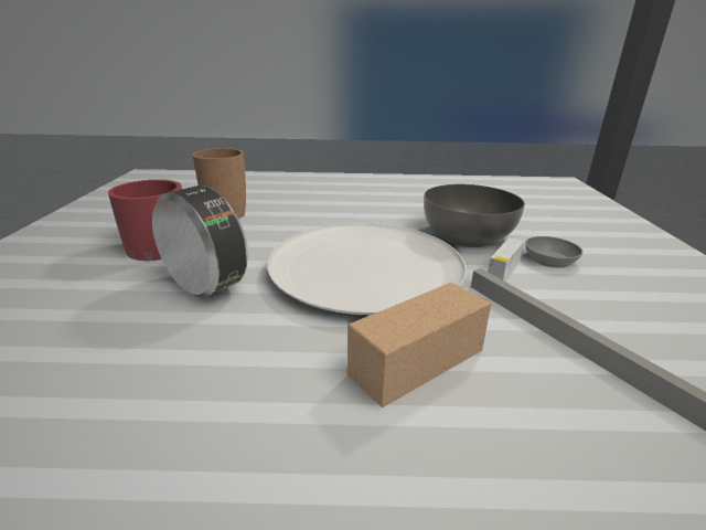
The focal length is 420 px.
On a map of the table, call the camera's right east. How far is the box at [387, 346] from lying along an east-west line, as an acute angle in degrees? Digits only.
36
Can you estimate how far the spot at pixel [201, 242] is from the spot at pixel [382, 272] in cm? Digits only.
15.8
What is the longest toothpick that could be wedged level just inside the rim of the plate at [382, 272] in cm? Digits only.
17.4
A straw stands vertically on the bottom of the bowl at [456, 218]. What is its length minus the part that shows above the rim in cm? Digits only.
3.9
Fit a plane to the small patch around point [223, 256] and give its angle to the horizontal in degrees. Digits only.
87
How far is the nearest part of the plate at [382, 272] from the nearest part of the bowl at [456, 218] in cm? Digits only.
0.8
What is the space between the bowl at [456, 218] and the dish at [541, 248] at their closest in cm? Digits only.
1.6
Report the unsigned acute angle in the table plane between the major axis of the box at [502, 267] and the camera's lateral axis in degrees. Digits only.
56
